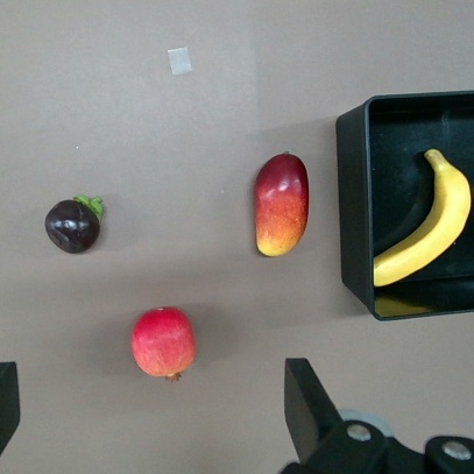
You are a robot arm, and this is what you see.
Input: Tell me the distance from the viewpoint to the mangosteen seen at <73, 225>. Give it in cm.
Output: Approx. 49.7 cm.
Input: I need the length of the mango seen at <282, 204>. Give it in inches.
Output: Approx. 4.6 in.
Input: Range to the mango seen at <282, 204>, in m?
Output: Approx. 0.514 m.
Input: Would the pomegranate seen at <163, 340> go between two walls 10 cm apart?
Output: Yes.
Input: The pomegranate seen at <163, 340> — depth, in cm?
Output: Approx. 50.3 cm.
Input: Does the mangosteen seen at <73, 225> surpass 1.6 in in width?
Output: Yes.
